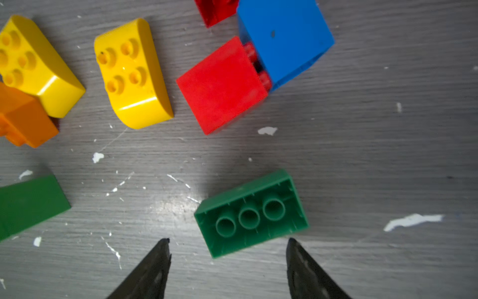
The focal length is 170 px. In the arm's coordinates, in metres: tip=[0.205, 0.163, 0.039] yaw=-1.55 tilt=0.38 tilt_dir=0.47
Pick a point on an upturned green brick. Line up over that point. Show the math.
Upturned green brick: pixel (250, 213)
Going straight down, the gripper lands at: (234, 234)
Gap right in the image ≈ 0.009 m
Gap up in the image ≈ 0.011 m
Image right, in the arm's axes = (cos(yaw), sin(yaw)) = (cos(-1.55), sin(-1.55)) = (0.021, -1.000)
Image up, in the arm's axes = (-sin(yaw), cos(yaw)) = (1.000, 0.021)
Move = gap right × image right + gap up × image up = 0.009 × (0.021, -1.000) + 0.011 × (1.000, 0.021) = (0.011, -0.009) m
Goal = tip + move = (0.205, 0.163) + (0.011, -0.009) = (0.216, 0.154) m
Length of the move = √(0.011² + (-0.009)²) = 0.014 m
Lined up already (within 0.02 m)? 0.014 < 0.02, so yes
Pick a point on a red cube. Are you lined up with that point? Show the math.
Red cube: pixel (222, 85)
Going straight down, the gripper lands at: (234, 234)
Gap right in the image ≈ -0.005 m
Gap up in the image ≈ 0.082 m
Image right, in the arm's axes = (cos(yaw), sin(yaw)) = (cos(-1.55), sin(-1.55)) = (0.021, -1.000)
Image up, in the arm's axes = (-sin(yaw), cos(yaw)) = (1.000, 0.021)
Move = gap right × image right + gap up × image up = -0.005 × (0.021, -1.000) + 0.082 × (1.000, 0.021) = (0.082, 0.007) m
Goal = tip + move = (0.205, 0.163) + (0.082, 0.007) = (0.287, 0.170) m
Length of the move = √(0.082² + 0.007²) = 0.082 m
Lined up (within 0.02 m)? 0.082 ≥ 0.02, so no
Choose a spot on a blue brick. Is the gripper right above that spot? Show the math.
Blue brick: pixel (284, 38)
Going straight down, the gripper lands at: (234, 234)
Gap right in the image ≈ 0.024 m
Gap up in the image ≈ 0.101 m
Image right, in the arm's axes = (cos(yaw), sin(yaw)) = (cos(-1.55), sin(-1.55)) = (0.021, -1.000)
Image up, in the arm's axes = (-sin(yaw), cos(yaw)) = (1.000, 0.021)
Move = gap right × image right + gap up × image up = 0.024 × (0.021, -1.000) + 0.101 × (1.000, 0.021) = (0.102, -0.022) m
Goal = tip + move = (0.205, 0.163) + (0.102, -0.022) = (0.307, 0.141) m
Length of the move = √(0.102² + (-0.022)²) = 0.104 m
Lined up (within 0.02 m)? 0.104 ≥ 0.02, so no
